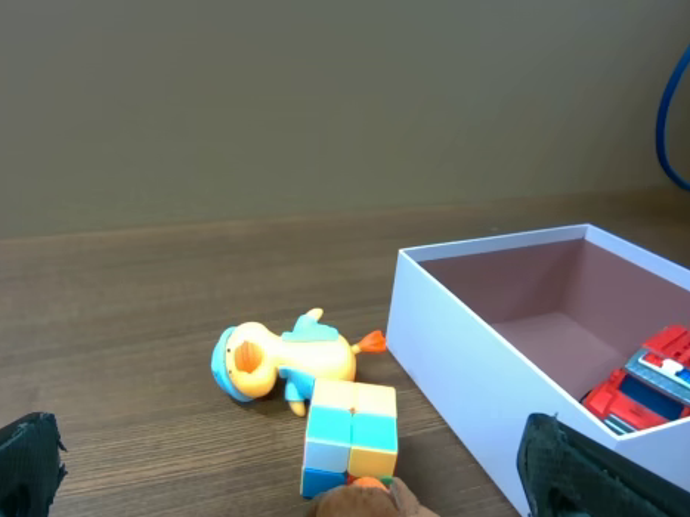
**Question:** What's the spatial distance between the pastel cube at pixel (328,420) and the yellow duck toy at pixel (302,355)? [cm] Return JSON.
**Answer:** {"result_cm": 7}

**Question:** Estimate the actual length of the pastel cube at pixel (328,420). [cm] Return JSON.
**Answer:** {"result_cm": 3}

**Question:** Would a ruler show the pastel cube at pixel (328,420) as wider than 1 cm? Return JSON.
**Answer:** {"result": true}

